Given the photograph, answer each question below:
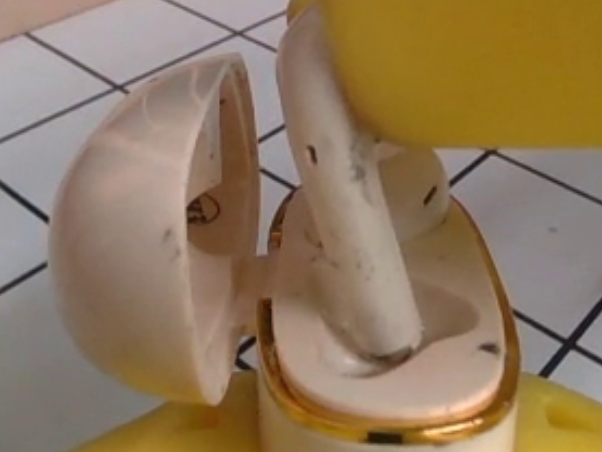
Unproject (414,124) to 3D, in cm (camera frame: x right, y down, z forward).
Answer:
(0.9, -0.8, 6.4)

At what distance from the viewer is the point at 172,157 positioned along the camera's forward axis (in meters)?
0.07

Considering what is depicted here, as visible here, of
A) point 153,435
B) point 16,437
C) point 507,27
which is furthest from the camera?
point 16,437

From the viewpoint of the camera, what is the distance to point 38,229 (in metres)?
0.42

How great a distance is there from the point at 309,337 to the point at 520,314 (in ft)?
1.06

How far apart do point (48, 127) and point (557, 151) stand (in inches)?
11.17

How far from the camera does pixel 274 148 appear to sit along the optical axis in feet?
1.54

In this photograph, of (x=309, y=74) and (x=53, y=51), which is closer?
(x=309, y=74)

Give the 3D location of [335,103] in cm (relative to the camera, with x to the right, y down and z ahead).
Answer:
(0.3, -1.0, 6.9)

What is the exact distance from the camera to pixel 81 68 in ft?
1.75

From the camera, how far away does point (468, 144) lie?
0.204 ft

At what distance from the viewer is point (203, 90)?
81mm

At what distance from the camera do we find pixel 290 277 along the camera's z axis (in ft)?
0.26

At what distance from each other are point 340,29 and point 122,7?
1.857 ft

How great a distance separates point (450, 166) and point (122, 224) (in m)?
0.41

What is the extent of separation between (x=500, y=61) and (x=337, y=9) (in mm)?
14

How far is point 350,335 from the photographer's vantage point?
71mm

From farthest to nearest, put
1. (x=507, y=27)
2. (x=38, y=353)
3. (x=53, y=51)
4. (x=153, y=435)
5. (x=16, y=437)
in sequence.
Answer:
(x=53, y=51) > (x=38, y=353) > (x=16, y=437) > (x=153, y=435) > (x=507, y=27)

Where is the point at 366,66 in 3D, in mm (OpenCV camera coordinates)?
(5, -12, 64)

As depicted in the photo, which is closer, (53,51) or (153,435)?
(153,435)

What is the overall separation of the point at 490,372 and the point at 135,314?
1.08 inches

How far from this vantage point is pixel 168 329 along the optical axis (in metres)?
0.06

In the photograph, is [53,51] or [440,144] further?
[53,51]
